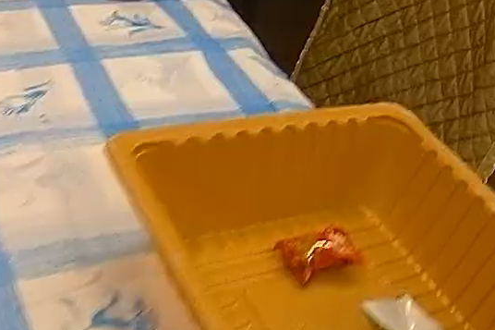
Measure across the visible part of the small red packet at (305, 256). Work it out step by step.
Real size ≈ 4.4 cm
Edges: (283, 267), (347, 238)
Size in pixels = sqrt((347 - 283)^2 + (267 - 238)^2) = 70 px
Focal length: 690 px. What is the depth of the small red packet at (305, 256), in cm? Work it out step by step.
Distance from the camera = focal length * real size / size in pixels = 690 * 4.4 / 70 = 43.4 cm
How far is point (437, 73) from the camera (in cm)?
91.8
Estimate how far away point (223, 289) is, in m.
0.39
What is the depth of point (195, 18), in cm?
63.9
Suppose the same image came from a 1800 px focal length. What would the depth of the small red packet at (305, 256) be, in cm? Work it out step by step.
Distance from the camera = focal length * real size / size in pixels = 1800 * 4.4 / 70 = 113.1 cm
